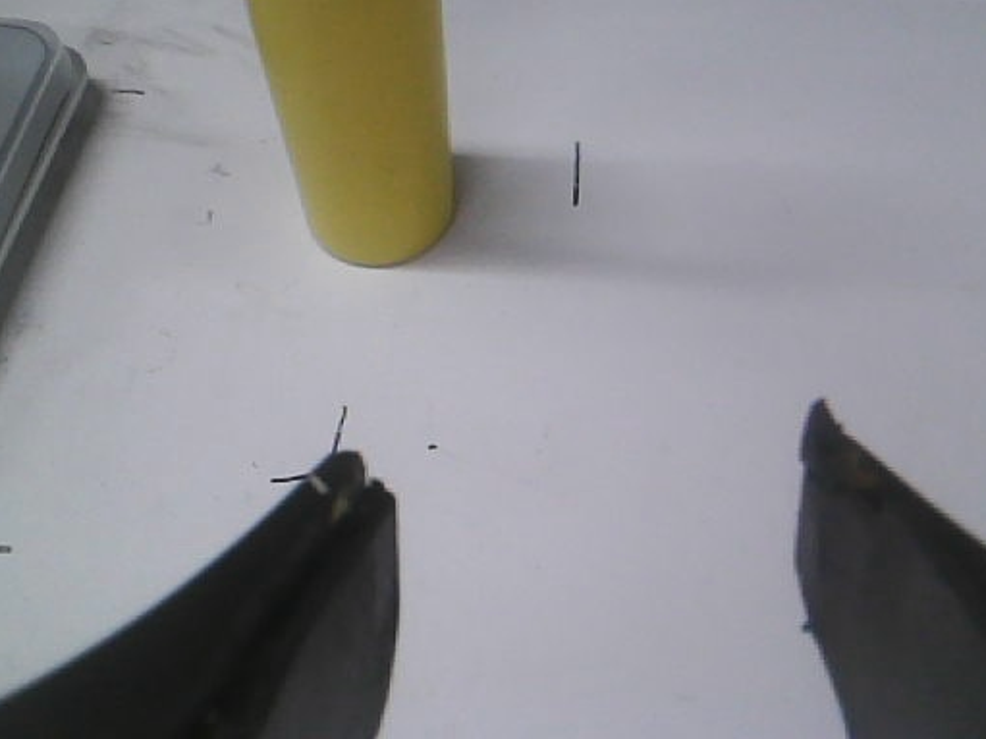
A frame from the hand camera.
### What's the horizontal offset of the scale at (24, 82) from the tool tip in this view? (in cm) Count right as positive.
-22.8

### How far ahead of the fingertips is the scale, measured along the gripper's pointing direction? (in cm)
28.9

